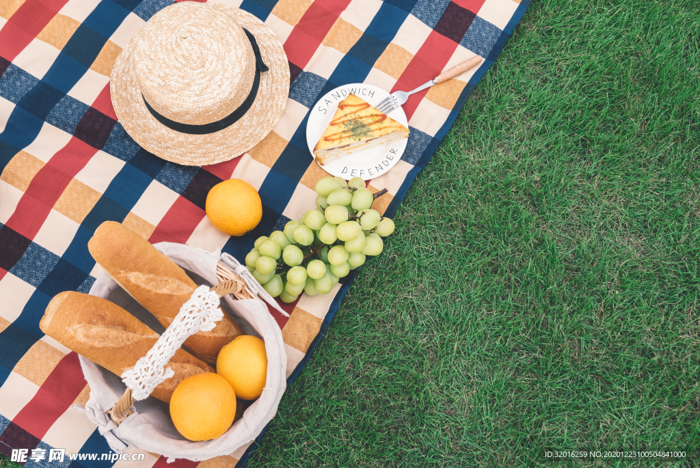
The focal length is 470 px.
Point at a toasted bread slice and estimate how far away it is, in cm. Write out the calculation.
Position in the image: (356, 130)
Edge pixels: (314, 148), (394, 119)
Size in pixels = sqrt((394 - 314)^2 + (148 - 119)^2) = 85 px
True size ≈ 13.7 cm
Distance = focal length * true size / size in pixels = 470 * 13.7 / 85 = 75.8 cm
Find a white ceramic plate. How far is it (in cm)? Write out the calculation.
Position in the image: (363, 157)
Edge pixels: (326, 94), (383, 173)
Size in pixels = sqrt((383 - 326)^2 + (173 - 94)^2) = 97 px
True size ≈ 16.1 cm
Distance = focal length * true size / size in pixels = 470 * 16.1 / 97 = 78.0 cm
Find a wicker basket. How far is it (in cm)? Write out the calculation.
Position in the image: (156, 412)
Edge pixels: (116, 450), (251, 276)
Size in pixels = sqrt((251 - 116)^2 + (450 - 276)^2) = 220 px
True size ≈ 27.5 cm
Distance = focal length * true size / size in pixels = 470 * 27.5 / 220 = 58.8 cm
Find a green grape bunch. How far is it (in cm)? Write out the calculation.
Position in the image: (321, 241)
Edge pixels: (262, 285), (385, 191)
Size in pixels = sqrt((385 - 262)^2 + (285 - 191)^2) = 155 px
True size ≈ 22.1 cm
Distance = focal length * true size / size in pixels = 470 * 22.1 / 155 = 67.0 cm
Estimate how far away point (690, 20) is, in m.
0.870
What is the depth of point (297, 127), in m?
0.798
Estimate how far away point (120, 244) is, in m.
0.547
